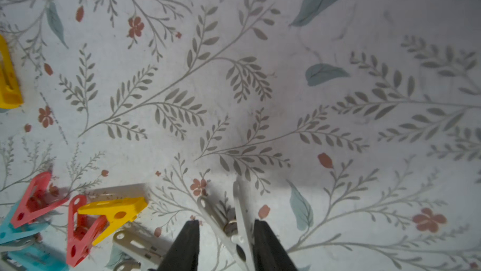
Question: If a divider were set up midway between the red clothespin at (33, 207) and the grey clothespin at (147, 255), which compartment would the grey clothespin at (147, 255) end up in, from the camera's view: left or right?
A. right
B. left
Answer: A

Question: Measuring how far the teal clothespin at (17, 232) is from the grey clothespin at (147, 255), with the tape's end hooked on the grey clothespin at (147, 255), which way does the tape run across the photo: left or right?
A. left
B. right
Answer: A

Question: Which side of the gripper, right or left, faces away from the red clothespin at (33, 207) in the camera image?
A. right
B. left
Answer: A

